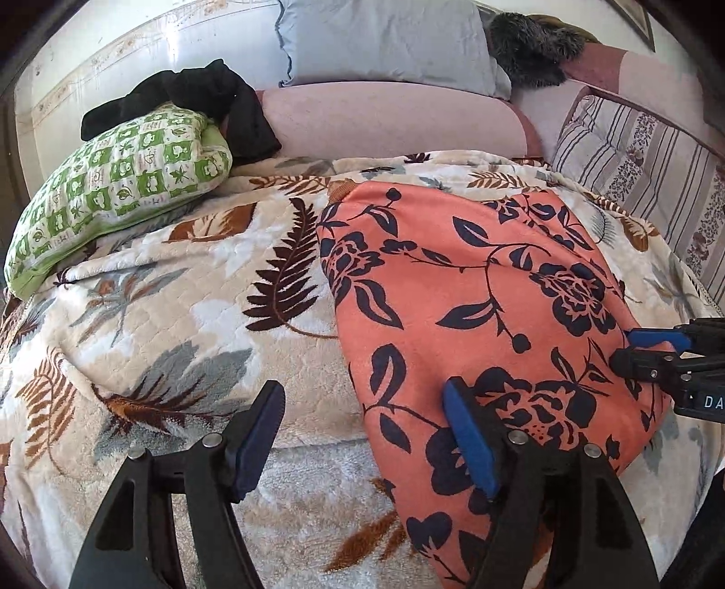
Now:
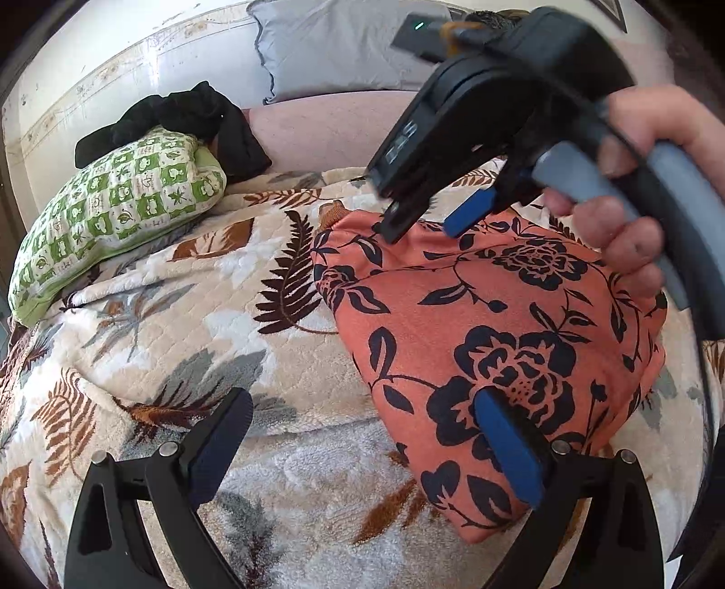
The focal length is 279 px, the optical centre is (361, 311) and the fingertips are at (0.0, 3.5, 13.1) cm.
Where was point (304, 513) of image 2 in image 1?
[275, 533]
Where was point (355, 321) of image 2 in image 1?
[359, 328]
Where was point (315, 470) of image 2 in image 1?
[291, 490]
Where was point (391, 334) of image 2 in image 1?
[401, 356]
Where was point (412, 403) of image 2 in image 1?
[411, 441]
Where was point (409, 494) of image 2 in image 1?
[390, 526]
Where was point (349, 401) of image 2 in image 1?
[336, 419]
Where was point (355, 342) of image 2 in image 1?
[356, 353]
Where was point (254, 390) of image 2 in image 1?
[235, 393]
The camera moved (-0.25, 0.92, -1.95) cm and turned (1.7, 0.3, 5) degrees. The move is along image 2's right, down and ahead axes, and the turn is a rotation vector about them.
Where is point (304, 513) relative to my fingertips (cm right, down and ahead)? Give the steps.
In image 1: (275, 533)
Lens distortion: too large to triangulate
Depth ≈ 11.4 cm
Right of the camera ≈ -3.0 cm
Down from the camera ≈ 10.4 cm
Offset = (right, down, depth) − fingertips = (-3.0, 10.4, 11.4) − (0.0, 3.5, 13.1) = (-3.0, 6.9, -1.7) cm
Would the fingertips close on that exact spot? no
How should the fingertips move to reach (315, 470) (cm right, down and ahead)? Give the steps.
In image 1: (291, 490)
Lens distortion: too large to triangulate
Depth ≈ 13.2 cm
Right of the camera ≈ -2.5 cm
Down from the camera ≈ 8.6 cm
Offset = (right, down, depth) − fingertips = (-2.5, 8.6, 13.2) − (0.0, 3.5, 13.1) = (-2.5, 5.1, 0.1) cm
Would the fingertips close on that exact spot? no
